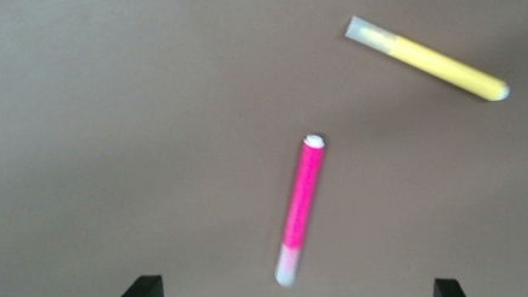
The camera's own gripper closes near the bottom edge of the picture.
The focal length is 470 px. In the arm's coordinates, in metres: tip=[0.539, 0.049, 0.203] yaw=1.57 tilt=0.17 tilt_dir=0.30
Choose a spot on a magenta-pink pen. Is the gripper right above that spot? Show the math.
Magenta-pink pen: pixel (313, 144)
Going straight down, the gripper lands at: (302, 126)
Gap right in the picture: about 0.007 m
Gap up in the picture: about -0.013 m
Picture right, in the arm's axes = (cos(yaw), sin(yaw)) = (cos(1.57), sin(1.57)) = (0.001, 1.000)
Picture up, in the arm's axes = (-sin(yaw), cos(yaw)) = (-1.000, 0.001)
Move = gap right * picture right + gap up * picture up = 0.007 * (0.001, 1.000) + (-0.013) * (-1.000, 0.001) = (0.013, 0.007) m
Goal = tip + move = (0.539, 0.049) + (0.013, 0.007) = (0.552, 0.056) m
Distance to move = sqrt(0.013^2 + 0.007^2) = 0.015 m
Lined up (within 0.02 m)? 0.015 < 0.02, so yes
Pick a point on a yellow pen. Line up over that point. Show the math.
Yellow pen: pixel (492, 89)
Going straight down, the gripper lands at: (302, 126)
Gap right in the picture: about 0.143 m
Gap up in the picture: about 0.028 m
Picture right, in the arm's axes = (cos(yaw), sin(yaw)) = (cos(1.57), sin(1.57)) = (0.001, 1.000)
Picture up, in the arm's axes = (-sin(yaw), cos(yaw)) = (-1.000, 0.001)
Move = gap right * picture right + gap up * picture up = 0.143 * (0.001, 1.000) + 0.028 * (-1.000, 0.001) = (-0.028, 0.143) m
Goal = tip + move = (0.539, 0.049) + (-0.028, 0.143) = (0.511, 0.192) m
Distance to move = sqrt((-0.028)^2 + 0.143^2) = 0.146 m
Already lined up (within 0.02 m)? 0.146 >= 0.02, so no
